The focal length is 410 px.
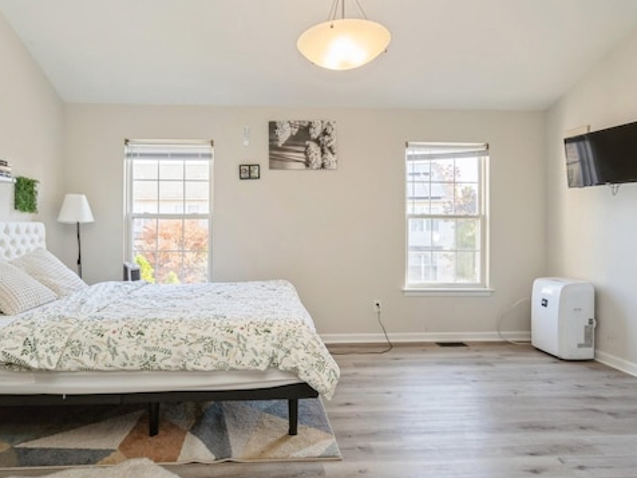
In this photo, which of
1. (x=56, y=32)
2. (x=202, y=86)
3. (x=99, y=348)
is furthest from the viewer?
(x=202, y=86)

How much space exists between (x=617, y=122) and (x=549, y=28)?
3.20ft

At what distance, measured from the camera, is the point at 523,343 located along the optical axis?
14.0 feet

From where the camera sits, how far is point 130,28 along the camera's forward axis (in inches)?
117

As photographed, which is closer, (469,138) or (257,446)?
(257,446)

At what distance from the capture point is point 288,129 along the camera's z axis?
3982mm

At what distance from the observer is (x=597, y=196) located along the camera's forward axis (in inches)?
149

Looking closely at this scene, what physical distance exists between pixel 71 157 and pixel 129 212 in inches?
29.9

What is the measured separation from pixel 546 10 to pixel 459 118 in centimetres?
125

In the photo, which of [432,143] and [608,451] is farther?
[432,143]

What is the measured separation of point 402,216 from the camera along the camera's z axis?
4187 millimetres

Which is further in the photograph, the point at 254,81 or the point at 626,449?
the point at 254,81

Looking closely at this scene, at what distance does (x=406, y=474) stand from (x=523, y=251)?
3109 mm

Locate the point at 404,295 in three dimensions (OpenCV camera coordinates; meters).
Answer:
(0.85, 0.56, 4.22)

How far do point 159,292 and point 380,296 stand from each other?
218 centimetres

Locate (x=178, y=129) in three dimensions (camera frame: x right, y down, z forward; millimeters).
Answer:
(-1392, -1088, 3871)

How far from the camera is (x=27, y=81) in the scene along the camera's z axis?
3.10 meters

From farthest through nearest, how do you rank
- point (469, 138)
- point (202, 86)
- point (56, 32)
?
1. point (469, 138)
2. point (202, 86)
3. point (56, 32)

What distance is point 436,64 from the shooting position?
11.8 feet

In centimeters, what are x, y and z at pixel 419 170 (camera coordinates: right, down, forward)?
(103, -71, 430)

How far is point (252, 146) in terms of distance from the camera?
3957 mm

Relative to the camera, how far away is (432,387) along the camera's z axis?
3.02m

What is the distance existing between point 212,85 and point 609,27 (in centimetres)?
326
